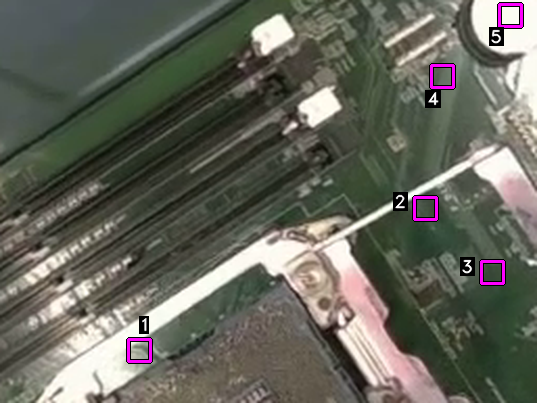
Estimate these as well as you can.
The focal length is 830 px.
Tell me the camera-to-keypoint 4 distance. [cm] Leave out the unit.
21.5
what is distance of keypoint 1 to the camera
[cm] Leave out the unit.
21.5
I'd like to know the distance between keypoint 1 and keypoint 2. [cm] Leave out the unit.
8.3
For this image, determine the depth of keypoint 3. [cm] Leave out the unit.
21.6
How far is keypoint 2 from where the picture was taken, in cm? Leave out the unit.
21.6
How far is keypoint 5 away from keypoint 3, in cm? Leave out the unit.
6.6
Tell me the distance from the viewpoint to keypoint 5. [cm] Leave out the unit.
20.9
